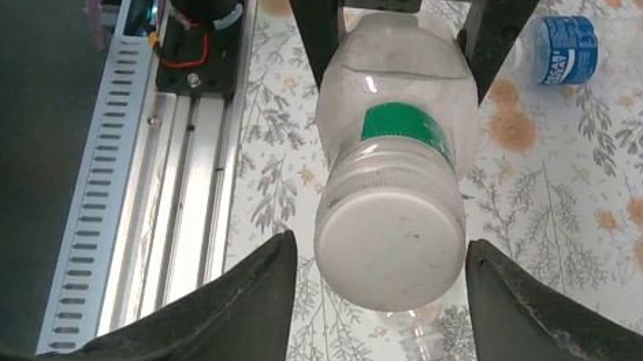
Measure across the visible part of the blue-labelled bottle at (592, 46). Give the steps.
Actual span ~ 5.5 cm
Edge pixels: (591, 18), (593, 75)
Span in pixels = sqrt((593 - 591)**2 + (75 - 18)**2) = 57 px
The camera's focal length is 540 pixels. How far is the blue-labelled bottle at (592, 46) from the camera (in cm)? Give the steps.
Distance = focal length * actual span / span in pixels = 540 * 5.5 / 57 = 52.1 cm
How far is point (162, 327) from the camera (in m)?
0.08
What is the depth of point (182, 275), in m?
0.43
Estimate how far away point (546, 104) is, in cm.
53.4
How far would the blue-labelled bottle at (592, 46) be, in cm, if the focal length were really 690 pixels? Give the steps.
Distance = focal length * actual span / span in pixels = 690 * 5.5 / 57 = 66.6 cm
